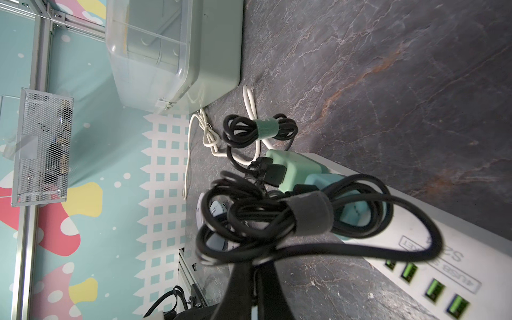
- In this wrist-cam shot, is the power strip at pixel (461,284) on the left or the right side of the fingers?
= right
